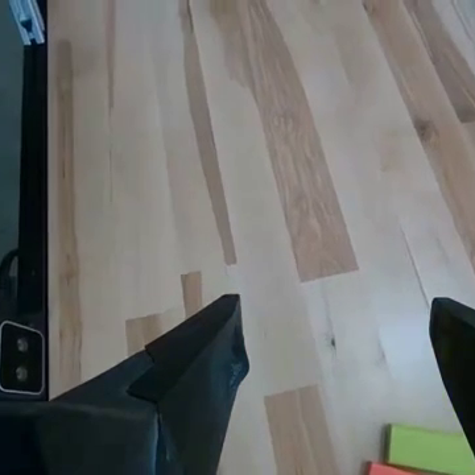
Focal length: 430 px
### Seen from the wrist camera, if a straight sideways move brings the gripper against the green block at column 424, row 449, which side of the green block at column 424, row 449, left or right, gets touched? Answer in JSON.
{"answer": "left"}

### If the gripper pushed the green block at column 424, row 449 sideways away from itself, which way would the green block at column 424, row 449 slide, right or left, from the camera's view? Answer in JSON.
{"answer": "right"}

